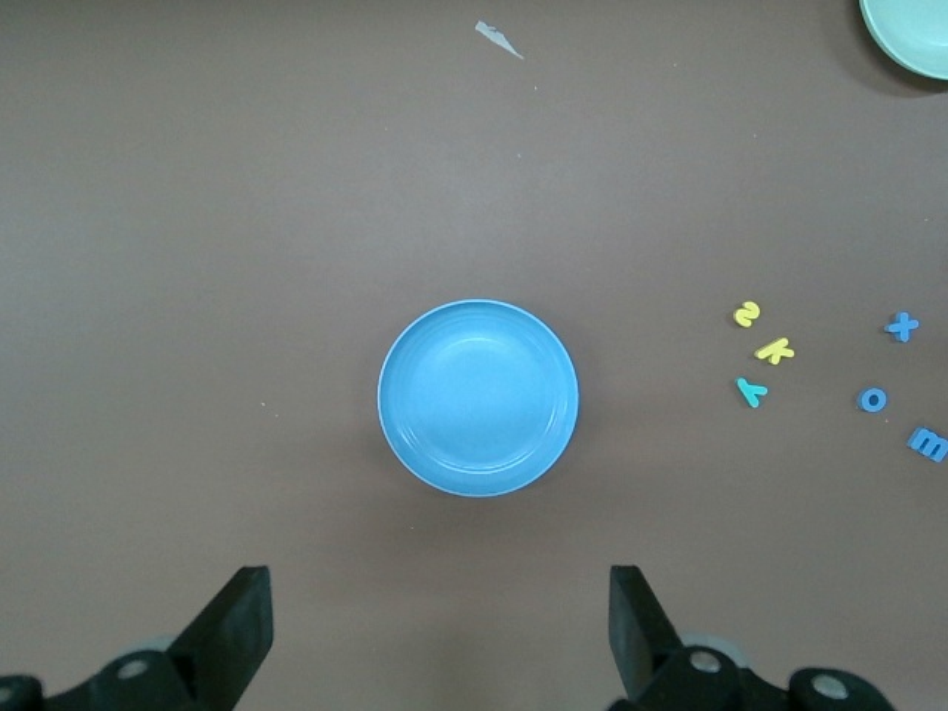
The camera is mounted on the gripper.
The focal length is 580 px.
Q: What's the distance between the gripper's fingertips and the blue plate located at 477,397?
A: Approximately 16.5 inches
